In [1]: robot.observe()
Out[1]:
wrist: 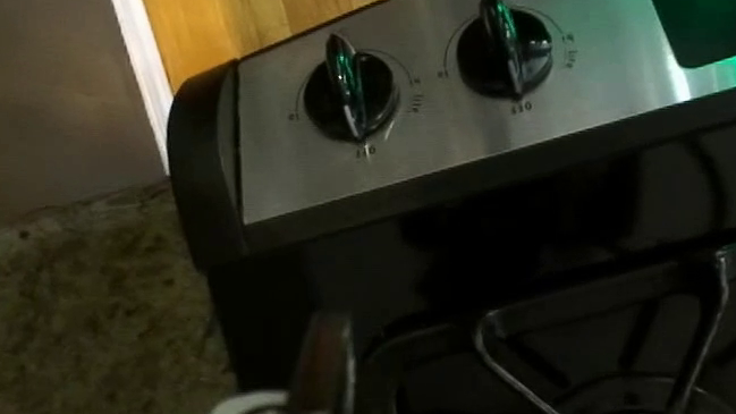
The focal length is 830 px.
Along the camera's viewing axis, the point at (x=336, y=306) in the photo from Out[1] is 0.398 m out.
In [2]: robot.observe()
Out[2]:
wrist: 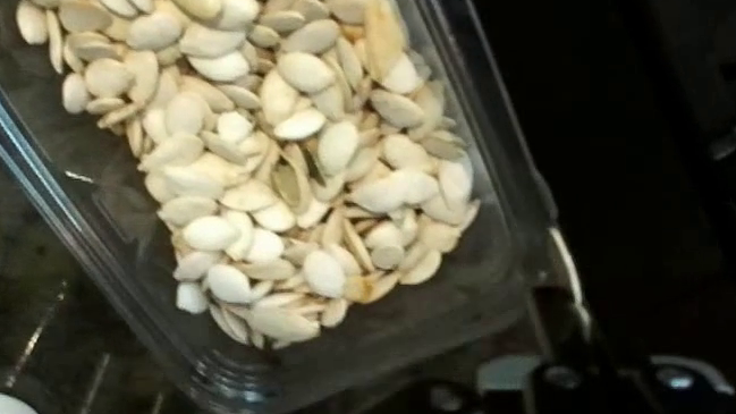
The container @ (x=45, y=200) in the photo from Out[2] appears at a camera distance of 0.279 m.
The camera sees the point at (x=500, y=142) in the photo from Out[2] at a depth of 0.263 m.
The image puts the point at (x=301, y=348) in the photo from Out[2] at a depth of 0.308 m.
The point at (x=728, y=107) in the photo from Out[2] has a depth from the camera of 0.273 m.
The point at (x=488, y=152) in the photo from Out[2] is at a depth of 0.273 m.
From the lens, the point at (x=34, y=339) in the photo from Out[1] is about 0.428 m away.
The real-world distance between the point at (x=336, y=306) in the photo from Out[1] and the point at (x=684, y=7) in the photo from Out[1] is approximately 0.220 m.
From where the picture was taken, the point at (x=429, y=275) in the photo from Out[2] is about 0.298 m away.
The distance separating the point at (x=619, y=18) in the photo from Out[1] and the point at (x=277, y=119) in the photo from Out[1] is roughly 0.174 m.
